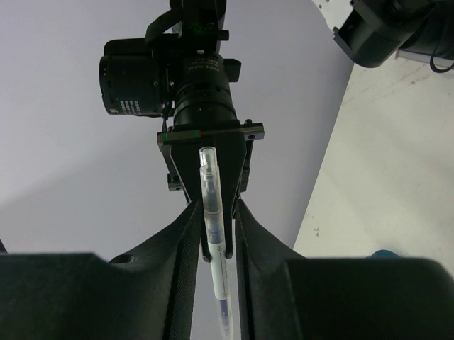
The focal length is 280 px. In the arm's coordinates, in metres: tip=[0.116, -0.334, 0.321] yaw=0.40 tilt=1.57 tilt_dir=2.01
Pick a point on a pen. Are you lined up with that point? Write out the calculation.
Pen: pixel (211, 206)
Spot straight below the gripper: (217, 217)
Offset right in the picture ≈ 0.011 m, ignoring height (the point only appears left of the landing spot because of the viewpoint)
Offset up in the picture ≈ 0.000 m
Picture right, in the arm's axes = (cos(yaw), sin(yaw)) = (cos(0.40), sin(0.40)) = (0.921, 0.389)
Picture up, in the arm's axes = (-sin(yaw), cos(yaw)) = (-0.389, 0.921)
Move = offset right · picture right + offset up · picture up = 0.011 · (0.921, 0.389) + 0.000 · (-0.389, 0.921) = (0.010, 0.004) m
New position = tip + move = (0.116, -0.334) + (0.010, 0.004) = (0.126, -0.330) m
Length of the move = √(0.010² + 0.004²) = 0.011 m
Lined up (within 0.02 m)? 0.011 < 0.02, so yes
